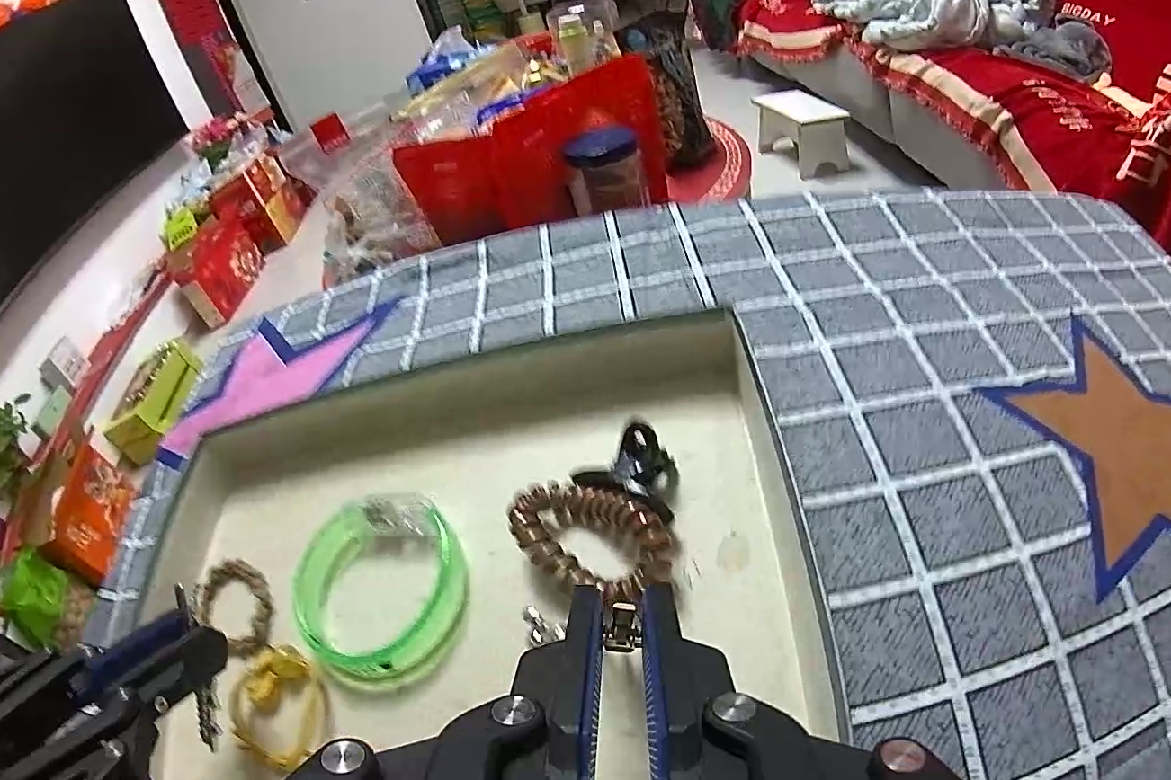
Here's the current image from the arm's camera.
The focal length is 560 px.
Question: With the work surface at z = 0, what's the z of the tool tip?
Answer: The tips are 5.0 cm up.

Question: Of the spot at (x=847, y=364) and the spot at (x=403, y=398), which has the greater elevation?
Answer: It's the spot at (x=403, y=398).

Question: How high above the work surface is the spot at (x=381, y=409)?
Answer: It's 2.3 cm up.

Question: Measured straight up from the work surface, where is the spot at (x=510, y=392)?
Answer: Its height is 1.7 cm.

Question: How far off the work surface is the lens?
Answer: The camera is at 17.4 cm.

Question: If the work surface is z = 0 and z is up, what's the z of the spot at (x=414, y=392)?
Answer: Its height is 2.7 cm.

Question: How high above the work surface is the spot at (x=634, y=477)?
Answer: Its height is 2.1 cm.

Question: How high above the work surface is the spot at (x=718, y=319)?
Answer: It's 3.1 cm up.

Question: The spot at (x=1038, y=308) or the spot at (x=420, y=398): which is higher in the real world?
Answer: The spot at (x=420, y=398) is higher.

